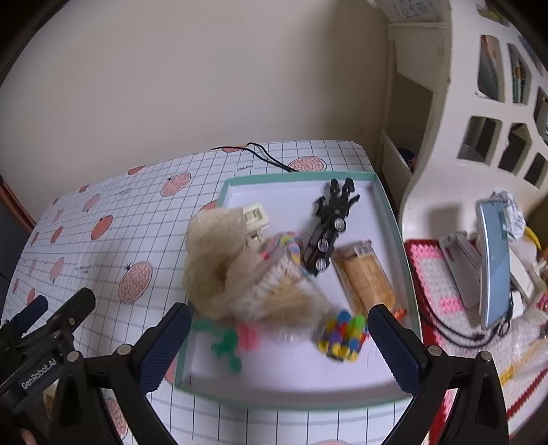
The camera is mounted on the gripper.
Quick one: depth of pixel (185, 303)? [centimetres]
23.0

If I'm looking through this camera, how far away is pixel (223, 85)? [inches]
16.1

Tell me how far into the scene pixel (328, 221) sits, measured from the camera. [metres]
0.211

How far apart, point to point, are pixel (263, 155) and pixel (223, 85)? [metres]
0.206

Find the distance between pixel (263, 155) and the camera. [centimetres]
41.3

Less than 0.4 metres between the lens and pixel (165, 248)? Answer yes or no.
Yes.

